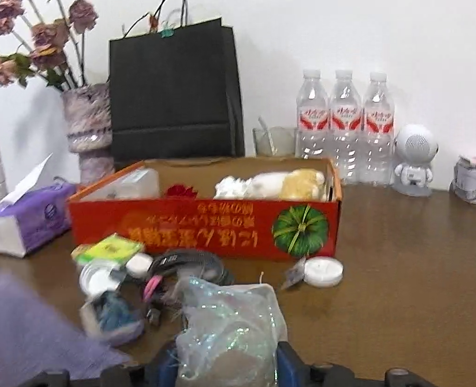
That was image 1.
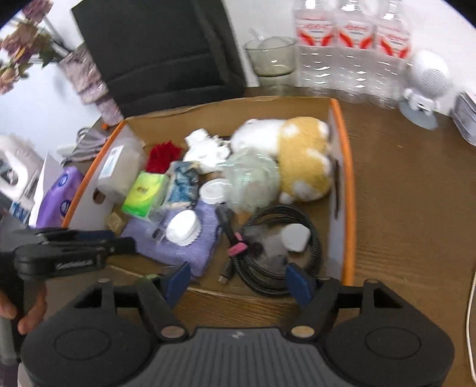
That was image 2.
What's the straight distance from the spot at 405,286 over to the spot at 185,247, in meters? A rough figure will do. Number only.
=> 0.25
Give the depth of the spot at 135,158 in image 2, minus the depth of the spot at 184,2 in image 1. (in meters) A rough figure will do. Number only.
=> -0.34
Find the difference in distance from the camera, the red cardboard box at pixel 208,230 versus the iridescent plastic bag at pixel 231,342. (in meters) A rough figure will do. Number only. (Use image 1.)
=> 0.26
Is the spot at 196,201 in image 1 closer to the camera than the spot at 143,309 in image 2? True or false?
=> false
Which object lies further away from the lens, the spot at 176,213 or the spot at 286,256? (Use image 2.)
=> spot at 176,213
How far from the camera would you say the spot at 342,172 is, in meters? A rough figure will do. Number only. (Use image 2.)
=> 0.19
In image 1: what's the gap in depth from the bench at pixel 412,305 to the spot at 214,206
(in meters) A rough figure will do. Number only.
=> 0.09
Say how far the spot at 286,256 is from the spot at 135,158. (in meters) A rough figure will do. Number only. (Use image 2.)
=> 0.25
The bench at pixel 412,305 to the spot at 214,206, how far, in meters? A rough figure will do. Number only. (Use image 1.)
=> 0.22
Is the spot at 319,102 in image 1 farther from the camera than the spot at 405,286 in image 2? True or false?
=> true
